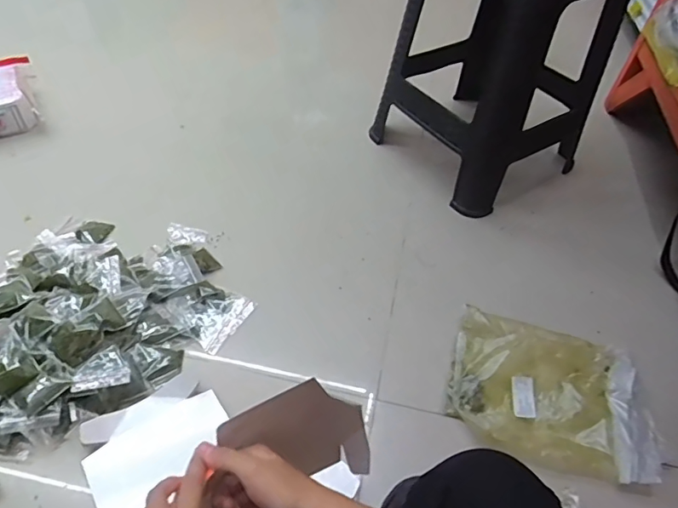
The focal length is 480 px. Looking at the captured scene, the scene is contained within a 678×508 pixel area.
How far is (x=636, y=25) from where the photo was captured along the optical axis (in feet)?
5.584

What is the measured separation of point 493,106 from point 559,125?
0.286m

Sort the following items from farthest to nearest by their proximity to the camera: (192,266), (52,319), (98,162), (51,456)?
(98,162) > (192,266) > (52,319) > (51,456)

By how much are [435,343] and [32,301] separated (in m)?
0.613

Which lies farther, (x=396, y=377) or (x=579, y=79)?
(x=579, y=79)

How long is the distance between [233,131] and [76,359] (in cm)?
88.2

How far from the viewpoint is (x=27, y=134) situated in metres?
1.075

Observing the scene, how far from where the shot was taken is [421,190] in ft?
3.546

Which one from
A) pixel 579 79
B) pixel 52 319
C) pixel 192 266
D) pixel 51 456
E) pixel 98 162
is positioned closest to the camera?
pixel 51 456

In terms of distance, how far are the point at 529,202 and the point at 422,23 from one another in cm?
42.0

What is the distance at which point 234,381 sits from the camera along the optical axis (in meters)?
0.687

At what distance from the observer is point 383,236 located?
97.0cm

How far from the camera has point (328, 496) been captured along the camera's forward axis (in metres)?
0.382

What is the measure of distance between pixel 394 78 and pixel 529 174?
351mm

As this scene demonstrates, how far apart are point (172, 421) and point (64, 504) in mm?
149

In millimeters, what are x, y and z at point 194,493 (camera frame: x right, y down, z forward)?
(-113, 188, 378)

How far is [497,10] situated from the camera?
0.840m

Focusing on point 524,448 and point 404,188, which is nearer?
point 524,448

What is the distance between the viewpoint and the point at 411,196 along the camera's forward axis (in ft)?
3.609

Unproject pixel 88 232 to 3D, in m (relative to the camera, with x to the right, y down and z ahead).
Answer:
(-0.455, -0.038, 0.884)

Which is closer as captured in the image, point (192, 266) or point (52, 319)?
point (52, 319)

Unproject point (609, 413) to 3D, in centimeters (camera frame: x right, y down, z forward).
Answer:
(39.0, 23.0, 68.6)

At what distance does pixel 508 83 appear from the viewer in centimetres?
87.0
